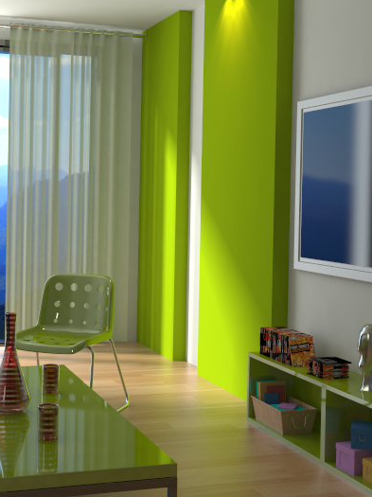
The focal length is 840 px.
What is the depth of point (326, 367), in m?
4.024
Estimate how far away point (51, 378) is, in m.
3.708
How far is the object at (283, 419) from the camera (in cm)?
447.3
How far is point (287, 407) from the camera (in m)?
4.399
